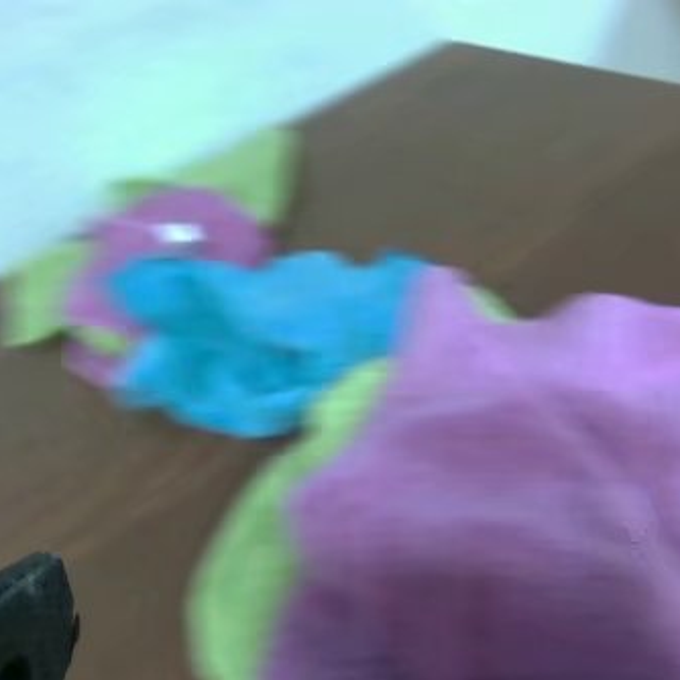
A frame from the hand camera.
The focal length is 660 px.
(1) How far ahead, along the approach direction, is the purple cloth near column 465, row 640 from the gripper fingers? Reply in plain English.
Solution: 7.9 centimeters or so.
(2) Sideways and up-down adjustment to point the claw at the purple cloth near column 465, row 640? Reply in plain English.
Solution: The offset is 2.6 centimeters right and 9.2 centimeters down.
